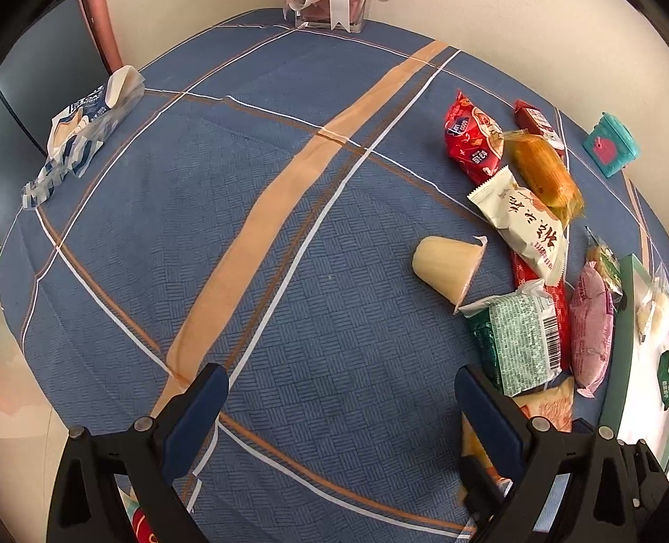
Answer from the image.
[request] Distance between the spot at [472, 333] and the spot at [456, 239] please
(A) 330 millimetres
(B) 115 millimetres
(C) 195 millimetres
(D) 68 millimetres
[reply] D
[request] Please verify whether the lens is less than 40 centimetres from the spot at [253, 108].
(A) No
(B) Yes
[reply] B
